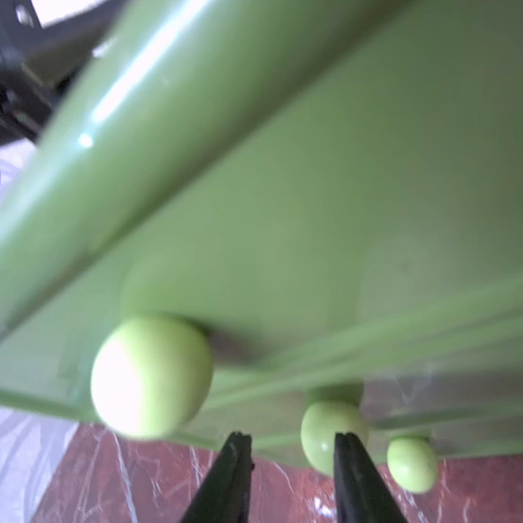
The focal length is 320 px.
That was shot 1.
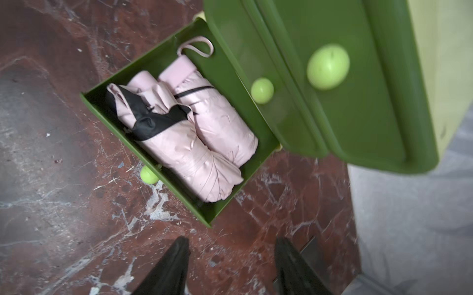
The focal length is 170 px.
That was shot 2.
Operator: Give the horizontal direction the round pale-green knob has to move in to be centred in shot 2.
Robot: left
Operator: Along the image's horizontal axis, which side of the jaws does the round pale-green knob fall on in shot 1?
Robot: left
